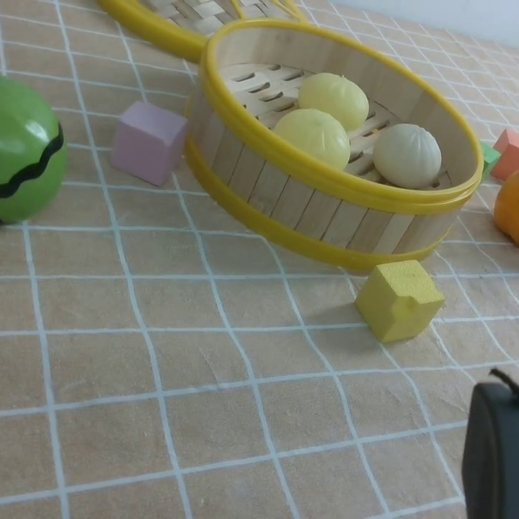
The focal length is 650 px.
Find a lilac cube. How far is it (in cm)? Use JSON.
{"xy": [149, 138], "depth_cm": 40.3}
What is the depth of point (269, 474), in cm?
30.5
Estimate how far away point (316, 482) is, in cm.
31.1
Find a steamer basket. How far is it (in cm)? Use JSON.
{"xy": [354, 222], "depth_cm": 41.4}
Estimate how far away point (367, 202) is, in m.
0.404
